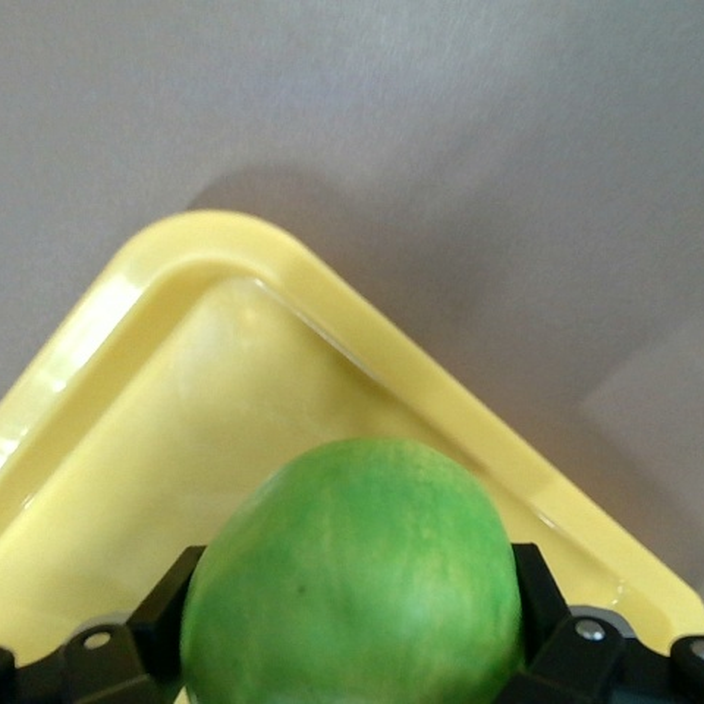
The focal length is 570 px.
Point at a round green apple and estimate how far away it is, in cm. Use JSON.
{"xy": [358, 583], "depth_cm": 11.0}
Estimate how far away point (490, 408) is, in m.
0.211
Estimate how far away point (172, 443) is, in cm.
20.0
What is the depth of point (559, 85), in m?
0.171
